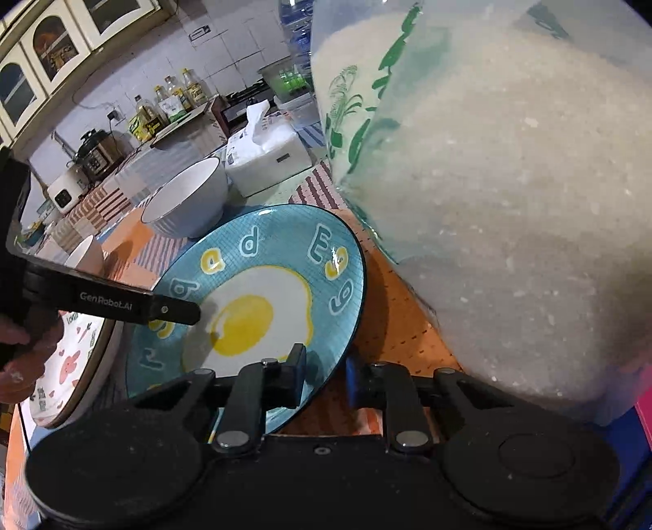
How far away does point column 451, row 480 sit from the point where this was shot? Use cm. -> 4.3 cm
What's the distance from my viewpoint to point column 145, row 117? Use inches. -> 47.7 in
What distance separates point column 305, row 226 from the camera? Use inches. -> 8.3 in
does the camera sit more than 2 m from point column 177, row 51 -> No
